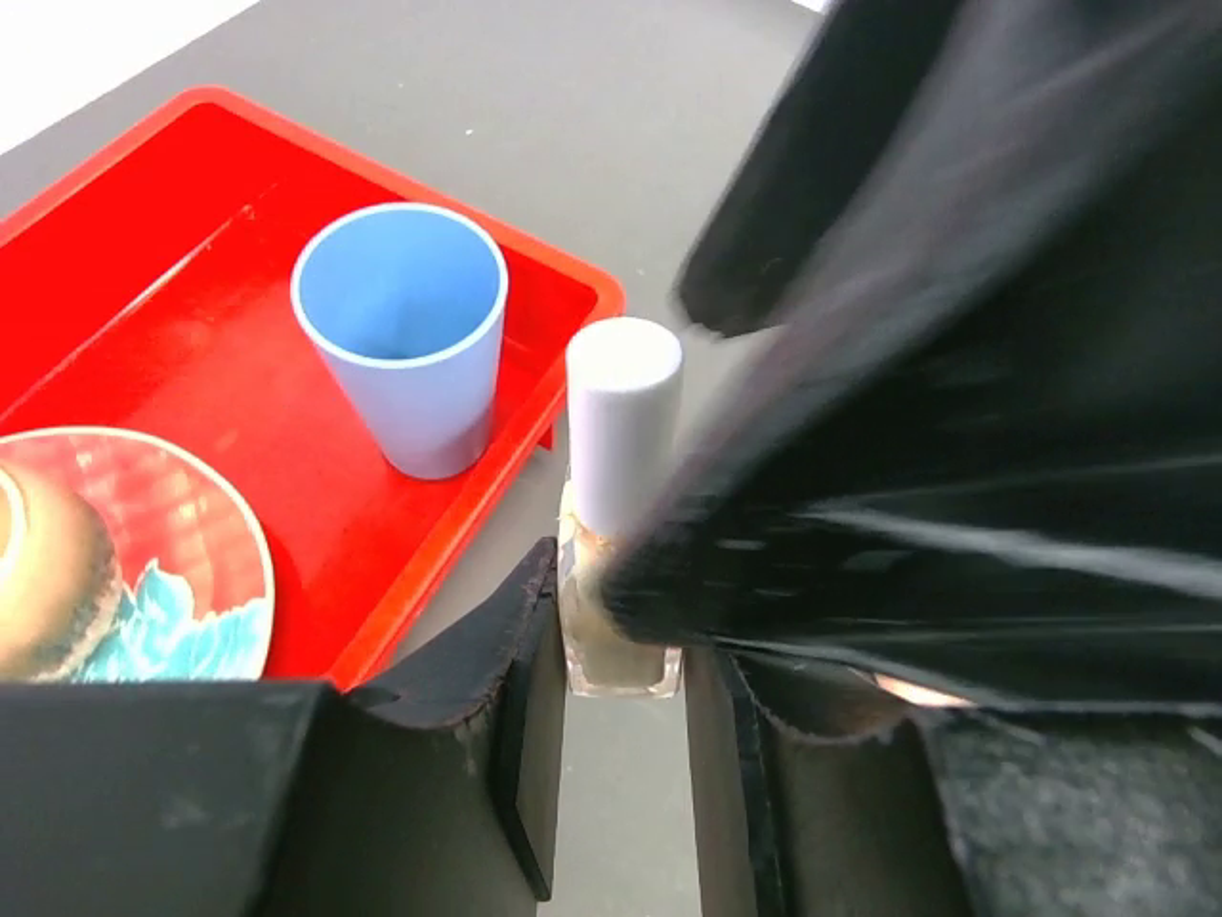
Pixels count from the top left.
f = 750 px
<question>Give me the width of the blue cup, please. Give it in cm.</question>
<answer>8.4 cm</answer>
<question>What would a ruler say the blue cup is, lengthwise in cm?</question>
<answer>Somewhere around 12.0 cm.</answer>
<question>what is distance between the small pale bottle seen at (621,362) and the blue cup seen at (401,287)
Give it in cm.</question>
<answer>Straight line: 29.7 cm.</answer>
